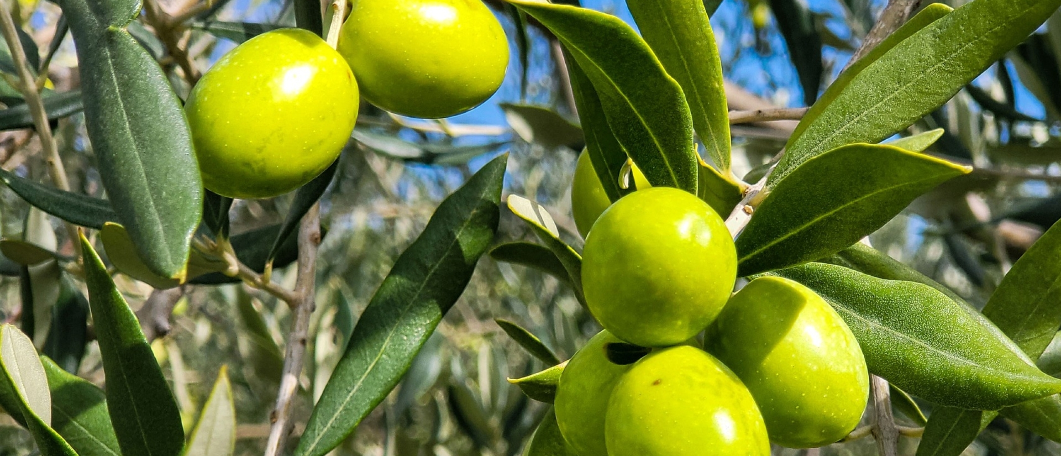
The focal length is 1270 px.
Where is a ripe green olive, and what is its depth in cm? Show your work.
Position in the image: (272, 113)
Endpoints: (204, 179), (335, 52)
Span in pixels = sqrt((335 - 204)^2 + (179 - 52)^2) = 182 px
Actual span ≈ 2.4 cm
Depth = focal length * actual span / span in pixels = 1270 * 2.4 / 182 = 16.7 cm
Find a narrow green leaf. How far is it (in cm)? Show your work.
Position in the image: (836, 204)
Endpoints: (739, 250), (968, 168)
Span in pixels = sqrt((968 - 739)^2 + (250 - 168)^2) = 243 px
Actual span ≈ 3.0 cm
Depth = focal length * actual span / span in pixels = 1270 * 3.0 / 243 = 15.7 cm
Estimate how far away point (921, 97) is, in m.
0.168
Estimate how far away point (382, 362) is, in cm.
20.6
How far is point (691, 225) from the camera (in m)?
0.151
